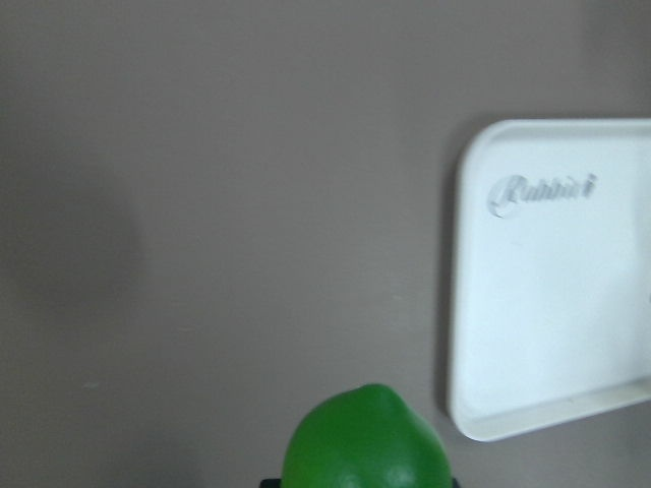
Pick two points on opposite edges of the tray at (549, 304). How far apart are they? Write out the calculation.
True size ~ 22.2 cm
Opposite edges: (548, 120), (548, 426)
Apparent size = 426 - 120 = 306 px
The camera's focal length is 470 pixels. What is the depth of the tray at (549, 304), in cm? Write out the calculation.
Depth = focal length * true size / apparent size = 470 * 22.2 / 306 = 34.1 cm
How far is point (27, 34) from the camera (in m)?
0.197
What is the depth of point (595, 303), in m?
0.349
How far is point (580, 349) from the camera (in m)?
0.353
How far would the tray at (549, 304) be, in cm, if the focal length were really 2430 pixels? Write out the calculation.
Depth = focal length * true size / apparent size = 2430 * 22.2 / 306 = 176.3 cm
